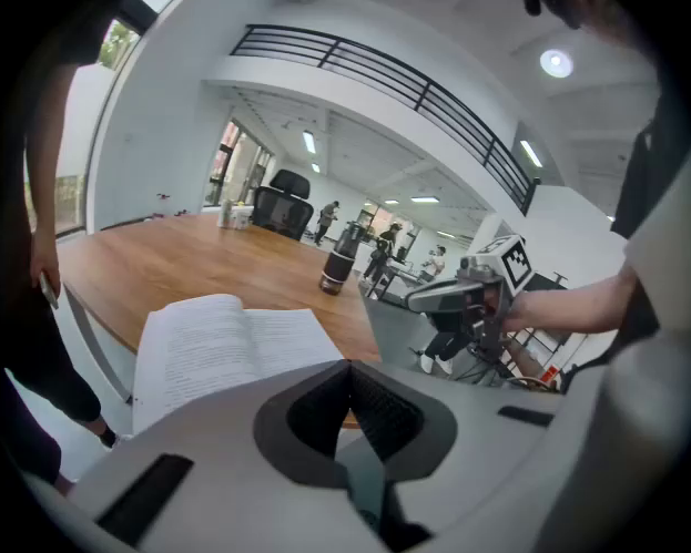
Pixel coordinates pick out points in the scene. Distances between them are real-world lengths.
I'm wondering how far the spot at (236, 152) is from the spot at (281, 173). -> Approx. 4164mm
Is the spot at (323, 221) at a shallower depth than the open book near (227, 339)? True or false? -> False
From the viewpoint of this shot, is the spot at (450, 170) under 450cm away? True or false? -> True
